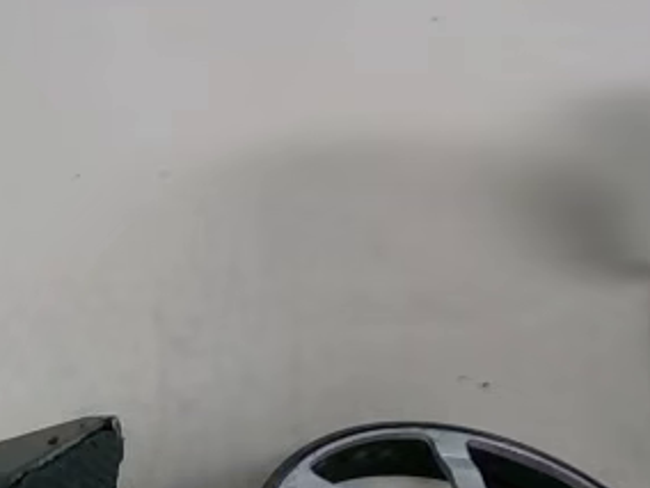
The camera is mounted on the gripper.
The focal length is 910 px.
Q1. the depth at the surface at 536,360? I need it in meters.
A1. Around 0.212 metres.

Q2. How far is the surface at 113,317 away from the surface at 550,353? I need it in meters.
A2. Around 0.104 metres.

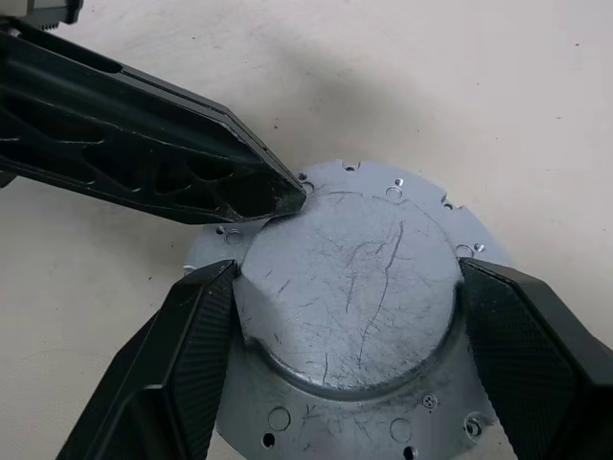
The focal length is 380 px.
Q3. the depth at the lid near 349,287? I need it in meters.
A3. Around 0.093 metres.

Q4. How far is the surface at 480,406 away from the surface at 107,152? I need it in meters.
A4. Around 0.095 metres.

